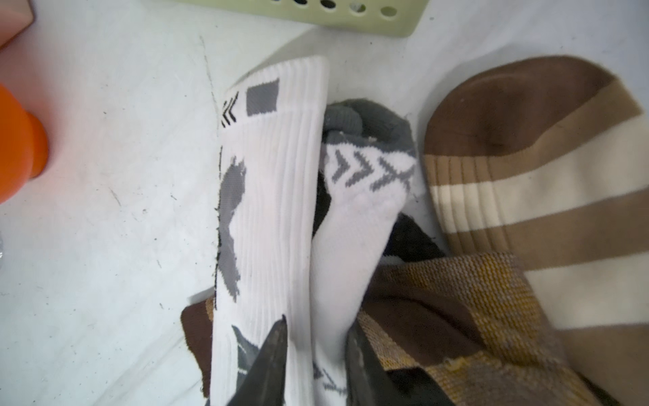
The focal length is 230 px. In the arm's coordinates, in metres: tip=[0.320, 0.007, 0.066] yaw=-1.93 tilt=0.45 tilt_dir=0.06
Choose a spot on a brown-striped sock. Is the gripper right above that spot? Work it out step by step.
Brown-striped sock: at (544, 175)
Going straight down, the gripper lands at: (316, 332)
Error right in the picture ≈ 0.093 m
Error up in the picture ≈ 0.062 m
Picture right, in the arm's axes = (cos(yaw), sin(yaw)) = (cos(-1.93), sin(-1.93)) = (-0.352, -0.936)
Picture up, in the arm's axes = (-sin(yaw), cos(yaw)) = (0.936, -0.352)
Move = error right · picture right + error up · picture up = 0.093 · (-0.352, -0.936) + 0.062 · (0.936, -0.352) = (0.025, -0.109) m
Target = tip + move = (0.320, 0.007) + (0.025, -0.109) = (0.345, -0.102) m
Length of the move = √(0.025² + (-0.109)²) = 0.112 m
Lined up (within 0.02 m)? 0.112 ≥ 0.02, so no
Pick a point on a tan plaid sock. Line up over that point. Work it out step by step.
Tan plaid sock: at (456, 281)
Going straight down, the gripper lands at: (316, 332)
Error right in the picture ≈ 0.058 m
Error up in the picture ≈ 0.020 m
Picture right, in the arm's axes = (cos(yaw), sin(yaw)) = (cos(-1.93), sin(-1.93)) = (-0.352, -0.936)
Picture up, in the arm's axes = (-sin(yaw), cos(yaw)) = (0.936, -0.352)
Move = error right · picture right + error up · picture up = 0.058 · (-0.352, -0.936) + 0.020 · (0.936, -0.352) = (-0.002, -0.061) m
Target = tip + move = (0.320, 0.007) + (-0.002, -0.061) = (0.318, -0.054) m
Length of the move = √((-0.002)² + (-0.061)²) = 0.061 m
Already lined up (within 0.02 m)? 0.061 ≥ 0.02, so no
